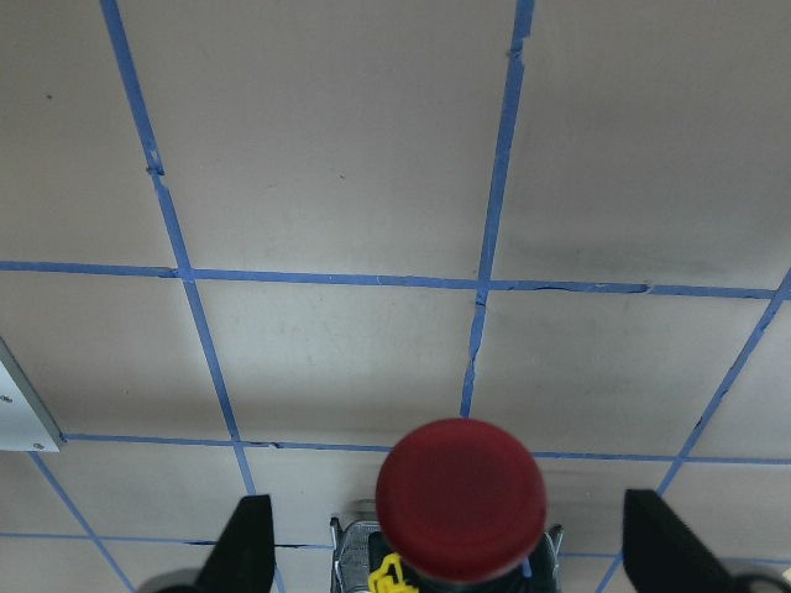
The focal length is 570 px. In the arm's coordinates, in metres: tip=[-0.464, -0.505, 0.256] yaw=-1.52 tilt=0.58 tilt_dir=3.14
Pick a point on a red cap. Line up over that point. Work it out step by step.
Red cap: at (460, 488)
Spot straight below the gripper: (431, 119)
Gap right in the picture ≈ 0.002 m
Gap up in the picture ≈ 0.031 m, ignoring height (the point only appears below the landing spot because of the viewpoint)
Picture right, in the arm's axes = (cos(yaw), sin(yaw)) = (cos(-1.52), sin(-1.52)) = (0.051, -0.999)
Picture up, in the arm's axes = (-sin(yaw), cos(yaw)) = (0.999, 0.051)
Move = gap right · picture right + gap up · picture up = 0.002 · (0.051, -0.999) + 0.031 · (0.999, 0.051) = (0.031, 0.000) m
New position = tip + move = (-0.464, -0.505) + (0.031, 0.000) = (-0.433, -0.505) m
Distance to move = √(0.031² + 0.000²) = 0.031 m
Already lined up (within 0.02 m)? 0.031 ≥ 0.02, so no
